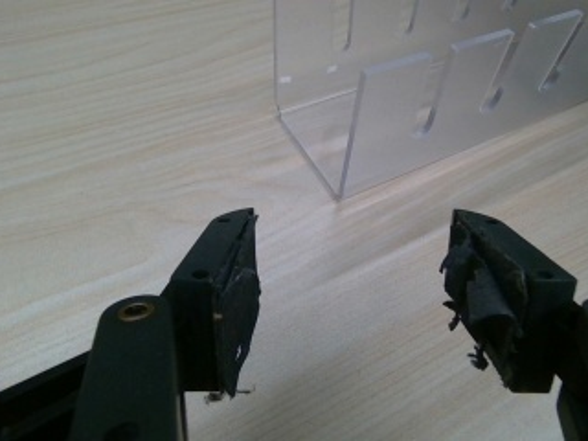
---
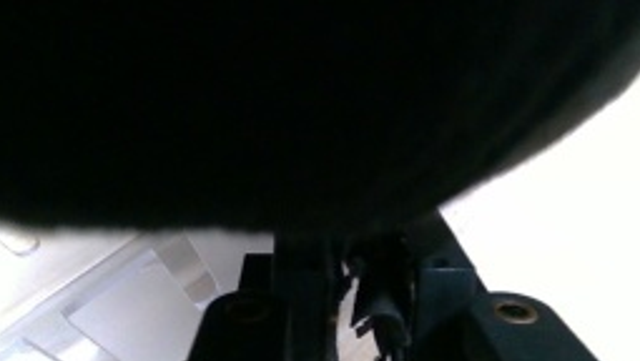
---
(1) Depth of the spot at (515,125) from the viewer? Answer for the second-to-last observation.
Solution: 20.7 cm
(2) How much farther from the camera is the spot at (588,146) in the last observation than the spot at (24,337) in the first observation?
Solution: 11.5 cm
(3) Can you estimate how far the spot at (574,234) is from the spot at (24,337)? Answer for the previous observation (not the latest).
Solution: 23.1 cm
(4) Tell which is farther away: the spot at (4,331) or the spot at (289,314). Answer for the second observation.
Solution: the spot at (4,331)
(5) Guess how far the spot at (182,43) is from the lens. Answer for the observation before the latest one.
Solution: 25.1 cm
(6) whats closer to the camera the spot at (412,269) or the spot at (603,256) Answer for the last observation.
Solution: the spot at (412,269)
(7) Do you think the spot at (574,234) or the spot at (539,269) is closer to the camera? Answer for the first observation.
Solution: the spot at (539,269)
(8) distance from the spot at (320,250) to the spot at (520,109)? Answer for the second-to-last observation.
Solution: 12.6 cm
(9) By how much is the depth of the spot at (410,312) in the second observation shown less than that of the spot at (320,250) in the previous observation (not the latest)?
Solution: 8.9 cm
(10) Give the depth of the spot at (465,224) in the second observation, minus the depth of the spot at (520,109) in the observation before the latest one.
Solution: 4.4 cm
